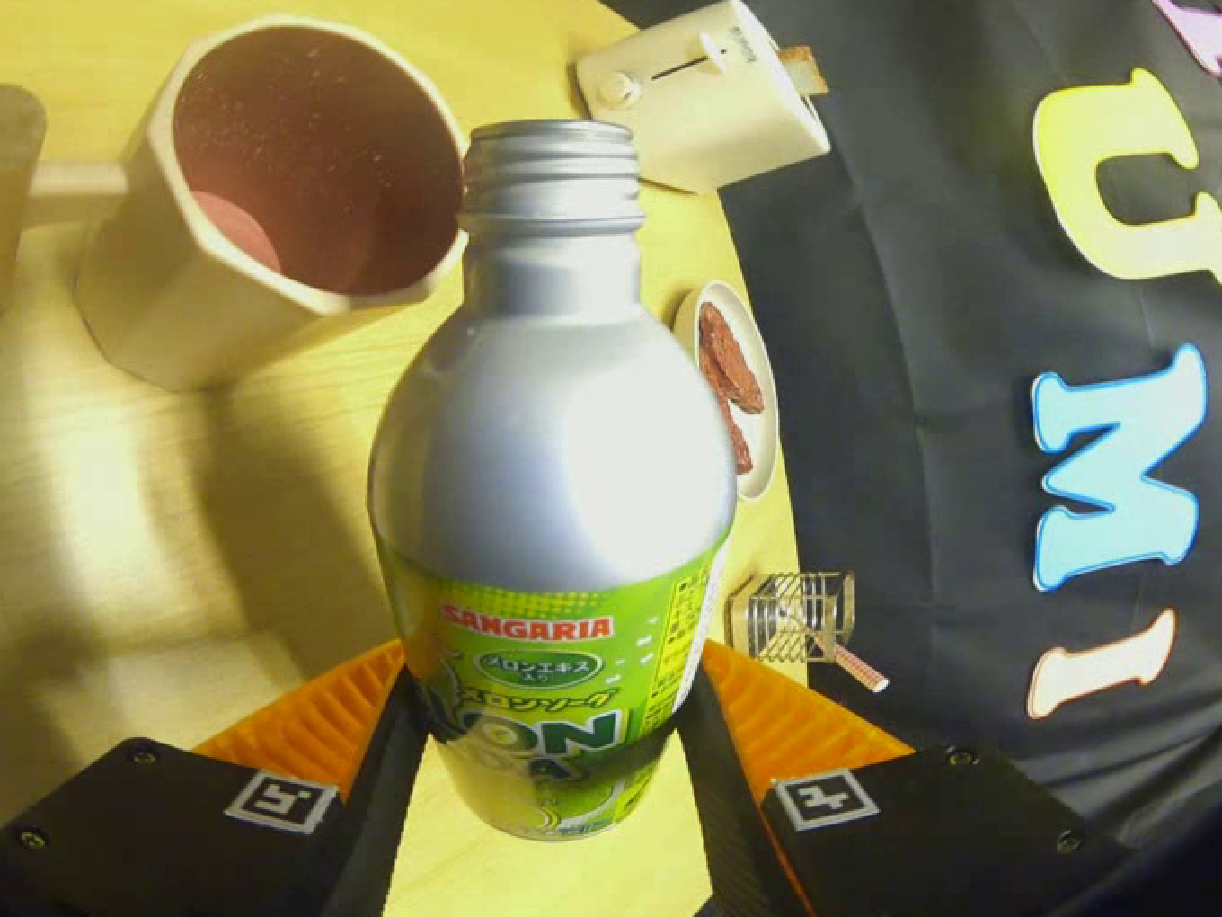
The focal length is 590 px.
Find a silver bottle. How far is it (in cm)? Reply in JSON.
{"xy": [552, 462], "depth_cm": 7.8}
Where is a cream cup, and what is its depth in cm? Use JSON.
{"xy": [270, 202], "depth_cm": 19.7}
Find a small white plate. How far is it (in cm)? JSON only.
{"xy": [761, 382], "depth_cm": 53.8}
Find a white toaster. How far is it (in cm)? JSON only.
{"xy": [705, 94], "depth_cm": 35.5}
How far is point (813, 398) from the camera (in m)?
0.70
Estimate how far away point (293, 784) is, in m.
0.07
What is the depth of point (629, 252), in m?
0.09
